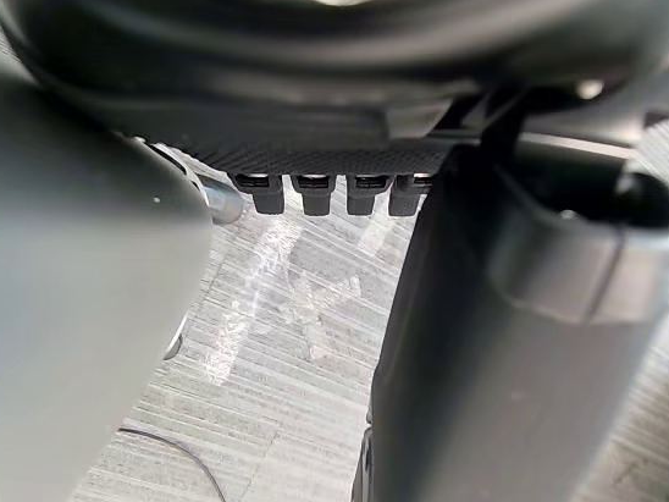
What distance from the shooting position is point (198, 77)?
4.7cm

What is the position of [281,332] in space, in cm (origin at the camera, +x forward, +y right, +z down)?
(64.7, -9.5, 14.7)

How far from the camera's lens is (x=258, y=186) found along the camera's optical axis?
0.110 m

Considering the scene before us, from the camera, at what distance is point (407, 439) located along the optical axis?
59mm

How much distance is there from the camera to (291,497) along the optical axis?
72.9cm

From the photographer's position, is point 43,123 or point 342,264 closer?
point 43,123

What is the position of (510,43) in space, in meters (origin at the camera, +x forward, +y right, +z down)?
(0.041, 0.019, -0.023)

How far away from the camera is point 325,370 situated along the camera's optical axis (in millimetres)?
682

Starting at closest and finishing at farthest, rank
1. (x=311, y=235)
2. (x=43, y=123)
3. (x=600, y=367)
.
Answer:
(x=600, y=367) < (x=43, y=123) < (x=311, y=235)

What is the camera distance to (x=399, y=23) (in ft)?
0.132

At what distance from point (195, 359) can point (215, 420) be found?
127 millimetres

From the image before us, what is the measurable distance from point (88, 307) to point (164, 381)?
628 millimetres

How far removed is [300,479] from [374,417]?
78.5cm

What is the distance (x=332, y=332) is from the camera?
669 mm

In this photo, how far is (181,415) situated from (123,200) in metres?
0.670

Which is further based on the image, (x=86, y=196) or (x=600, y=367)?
(x=86, y=196)

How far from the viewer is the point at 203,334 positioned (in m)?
0.615

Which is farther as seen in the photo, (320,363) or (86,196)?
(320,363)

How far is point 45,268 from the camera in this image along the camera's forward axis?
0.062 m

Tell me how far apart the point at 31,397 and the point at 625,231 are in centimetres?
9.9

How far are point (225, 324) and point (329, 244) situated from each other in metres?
0.226

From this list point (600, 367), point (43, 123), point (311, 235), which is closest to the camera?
point (600, 367)

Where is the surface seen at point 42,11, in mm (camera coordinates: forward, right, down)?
(43, -34, -28)
